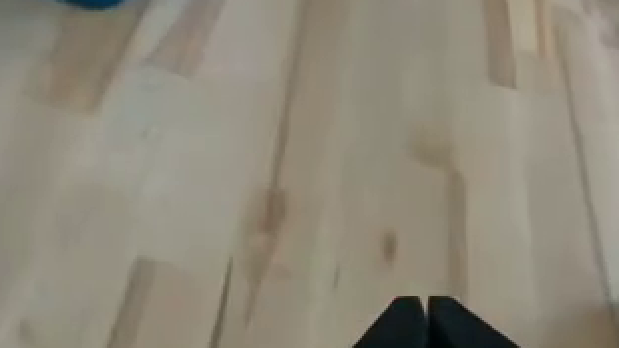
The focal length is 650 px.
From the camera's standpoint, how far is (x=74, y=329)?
29.3 cm

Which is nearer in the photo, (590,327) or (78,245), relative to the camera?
(78,245)

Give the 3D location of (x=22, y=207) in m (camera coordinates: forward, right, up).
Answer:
(0.325, -0.136, -0.017)

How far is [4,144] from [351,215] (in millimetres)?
183

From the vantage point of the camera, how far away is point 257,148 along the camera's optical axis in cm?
38.3

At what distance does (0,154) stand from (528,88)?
0.354 m

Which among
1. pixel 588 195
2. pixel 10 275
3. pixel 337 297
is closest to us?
pixel 10 275

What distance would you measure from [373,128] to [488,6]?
197 mm

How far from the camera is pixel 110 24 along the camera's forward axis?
0.416m

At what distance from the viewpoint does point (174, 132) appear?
37.6 cm

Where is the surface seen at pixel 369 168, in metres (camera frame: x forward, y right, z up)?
(0.393, 0.037, 0.003)

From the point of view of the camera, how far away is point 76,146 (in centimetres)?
35.5

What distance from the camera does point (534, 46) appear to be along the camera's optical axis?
1.702ft

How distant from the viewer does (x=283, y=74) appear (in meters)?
0.427

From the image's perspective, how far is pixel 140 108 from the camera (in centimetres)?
38.1

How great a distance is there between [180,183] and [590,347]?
9.67 inches

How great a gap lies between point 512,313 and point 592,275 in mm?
70

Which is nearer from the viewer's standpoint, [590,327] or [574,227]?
[590,327]

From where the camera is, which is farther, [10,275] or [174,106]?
[174,106]

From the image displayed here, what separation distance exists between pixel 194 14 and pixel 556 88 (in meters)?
0.274

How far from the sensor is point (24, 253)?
0.311 m

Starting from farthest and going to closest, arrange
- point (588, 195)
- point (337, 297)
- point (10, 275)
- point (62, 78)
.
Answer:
point (588, 195) → point (62, 78) → point (337, 297) → point (10, 275)

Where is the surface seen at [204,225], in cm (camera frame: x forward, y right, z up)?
(34.2, -5.3, -2.7)
